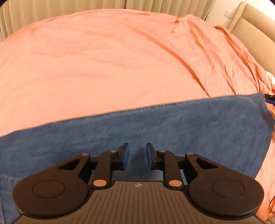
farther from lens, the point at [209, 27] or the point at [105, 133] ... The point at [209, 27]
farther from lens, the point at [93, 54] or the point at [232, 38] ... The point at [232, 38]
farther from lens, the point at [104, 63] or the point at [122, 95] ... The point at [104, 63]
